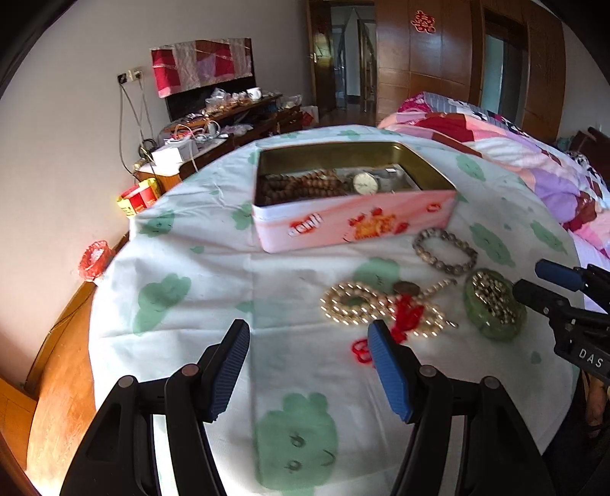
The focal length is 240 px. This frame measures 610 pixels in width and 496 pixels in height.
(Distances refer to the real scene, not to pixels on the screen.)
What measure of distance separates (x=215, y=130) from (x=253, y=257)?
4.103 ft

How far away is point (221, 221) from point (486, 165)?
435 millimetres

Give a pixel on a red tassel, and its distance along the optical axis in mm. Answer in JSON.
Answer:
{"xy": [407, 314], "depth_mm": 144}

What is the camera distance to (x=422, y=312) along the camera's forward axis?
145mm

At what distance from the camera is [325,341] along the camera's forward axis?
5.70 inches

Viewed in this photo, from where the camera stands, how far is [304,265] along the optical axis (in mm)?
194

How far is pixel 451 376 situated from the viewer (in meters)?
0.116

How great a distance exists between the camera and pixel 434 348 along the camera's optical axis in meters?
0.134

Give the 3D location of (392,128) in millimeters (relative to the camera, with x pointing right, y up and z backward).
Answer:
(274, 435, -631)

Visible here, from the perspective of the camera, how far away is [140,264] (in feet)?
0.622

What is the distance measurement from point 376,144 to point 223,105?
4.391 ft

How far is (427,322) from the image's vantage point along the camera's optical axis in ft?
0.470

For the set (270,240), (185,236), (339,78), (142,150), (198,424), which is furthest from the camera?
(339,78)

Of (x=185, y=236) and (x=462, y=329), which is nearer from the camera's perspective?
(x=462, y=329)

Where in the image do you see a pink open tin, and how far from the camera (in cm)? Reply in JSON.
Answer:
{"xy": [355, 223], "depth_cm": 19.7}

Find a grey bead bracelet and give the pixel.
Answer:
(444, 252)

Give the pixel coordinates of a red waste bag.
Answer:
(93, 260)

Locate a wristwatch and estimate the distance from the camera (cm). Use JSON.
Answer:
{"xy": [365, 183], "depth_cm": 24.9}

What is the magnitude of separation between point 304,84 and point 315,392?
10.551ft

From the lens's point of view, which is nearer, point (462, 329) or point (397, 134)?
point (462, 329)

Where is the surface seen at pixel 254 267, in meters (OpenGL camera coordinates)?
(-0.044, -0.004, -0.193)

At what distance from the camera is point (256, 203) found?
0.635ft
